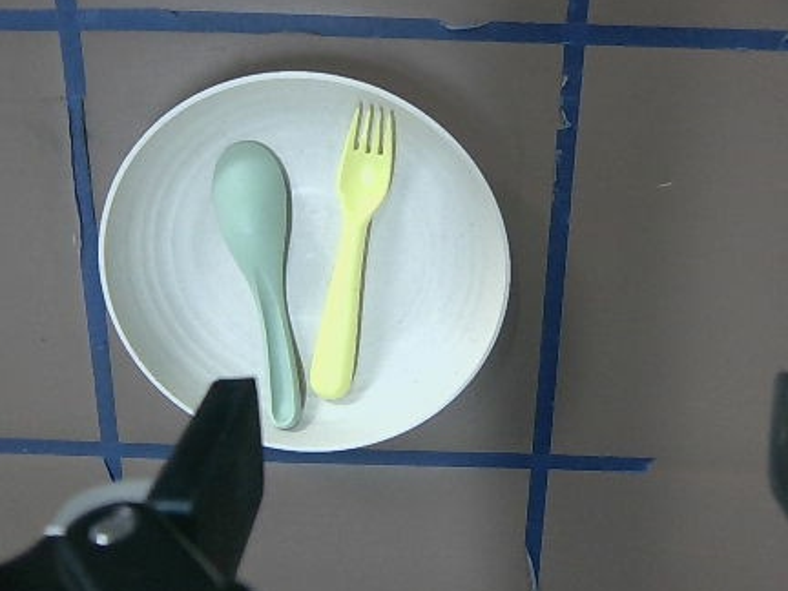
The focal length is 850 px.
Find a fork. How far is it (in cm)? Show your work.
Pixel: (342, 285)
Endpoints: (333, 399), (374, 107)
Span in the image = √((374 - 333)² + (399 - 107)²) = 295 px
Real span ≈ 15.5 cm
Distance = focal length · real span / span in the image = 850 · 15.5 / 295 = 44.7 cm
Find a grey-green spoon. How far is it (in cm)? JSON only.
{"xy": [256, 214], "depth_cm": 41.2}
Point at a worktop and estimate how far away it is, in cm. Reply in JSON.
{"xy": [732, 303], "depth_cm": 44.5}
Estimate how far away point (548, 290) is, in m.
0.444
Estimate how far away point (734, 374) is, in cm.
45.8
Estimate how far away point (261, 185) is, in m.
0.411
